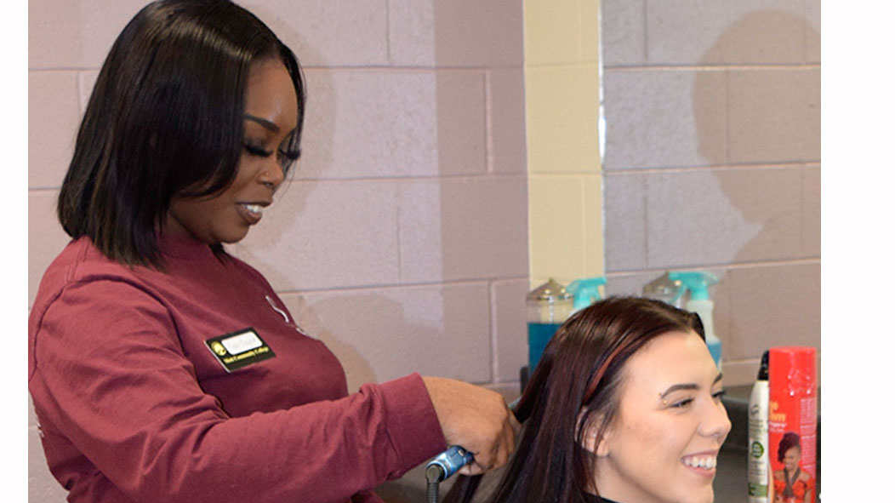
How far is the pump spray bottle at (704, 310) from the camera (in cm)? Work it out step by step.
Endpoints: (678, 270), (720, 368)
Actual span ≈ 25.6 cm
Span in the image = √((720 - 678)² + (368 - 270)²) = 107 px
Focal length ≈ 1020 px
Distance from the camera = focal length · actual span / span in the image = 1020 · 25.6 / 107 = 244.0 cm
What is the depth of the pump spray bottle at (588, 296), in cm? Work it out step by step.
Endpoints: (566, 289), (605, 289)
Actual span ≈ 9.8 cm
Span in the image = 605 - 566 = 39 px
Distance from the camera = focal length · actual span / span in the image = 1020 · 9.8 / 39 = 256.3 cm
